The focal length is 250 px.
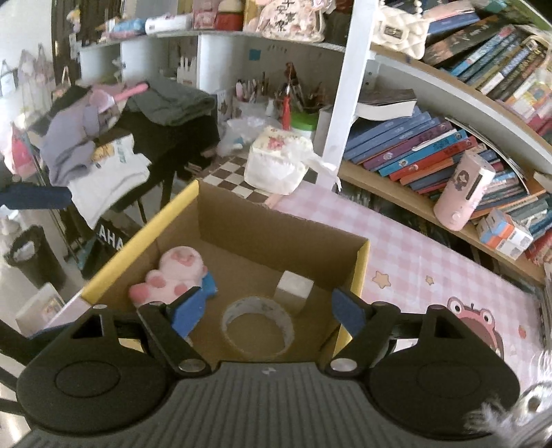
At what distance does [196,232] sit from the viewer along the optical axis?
0.39 metres

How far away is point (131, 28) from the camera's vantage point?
599 mm

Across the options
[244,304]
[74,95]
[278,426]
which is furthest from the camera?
[74,95]

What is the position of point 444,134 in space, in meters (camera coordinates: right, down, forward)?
(0.384, -0.205, 0.432)

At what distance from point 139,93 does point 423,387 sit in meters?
0.86

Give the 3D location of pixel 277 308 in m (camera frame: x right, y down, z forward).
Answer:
(0.013, 0.097, 0.303)

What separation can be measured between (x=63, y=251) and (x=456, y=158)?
1.82m

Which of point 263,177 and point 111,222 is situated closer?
point 263,177

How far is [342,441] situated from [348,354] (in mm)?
31

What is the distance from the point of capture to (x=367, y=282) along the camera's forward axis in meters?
0.39

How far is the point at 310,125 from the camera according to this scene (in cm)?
58.2

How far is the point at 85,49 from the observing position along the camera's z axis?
74.4 centimetres

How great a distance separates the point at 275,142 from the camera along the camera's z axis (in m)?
0.41

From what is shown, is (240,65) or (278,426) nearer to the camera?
(278,426)

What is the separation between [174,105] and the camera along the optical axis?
2.020 ft

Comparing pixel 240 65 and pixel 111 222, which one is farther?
pixel 111 222

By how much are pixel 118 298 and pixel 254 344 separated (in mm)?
172

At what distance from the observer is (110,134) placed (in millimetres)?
559

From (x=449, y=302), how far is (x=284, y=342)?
0.32m

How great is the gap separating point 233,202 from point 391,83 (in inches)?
23.25

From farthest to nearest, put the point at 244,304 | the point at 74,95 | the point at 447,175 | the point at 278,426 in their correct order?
1. the point at 74,95
2. the point at 447,175
3. the point at 244,304
4. the point at 278,426

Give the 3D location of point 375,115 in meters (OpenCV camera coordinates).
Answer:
(0.222, -0.232, 0.457)

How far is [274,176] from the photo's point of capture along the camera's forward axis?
0.41m
